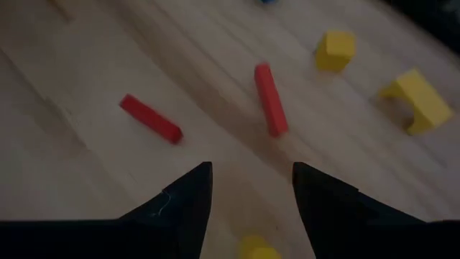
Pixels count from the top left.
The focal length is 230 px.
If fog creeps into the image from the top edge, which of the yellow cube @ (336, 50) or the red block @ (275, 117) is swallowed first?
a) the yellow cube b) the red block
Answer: a
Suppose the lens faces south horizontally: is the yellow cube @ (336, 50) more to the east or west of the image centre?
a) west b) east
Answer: a
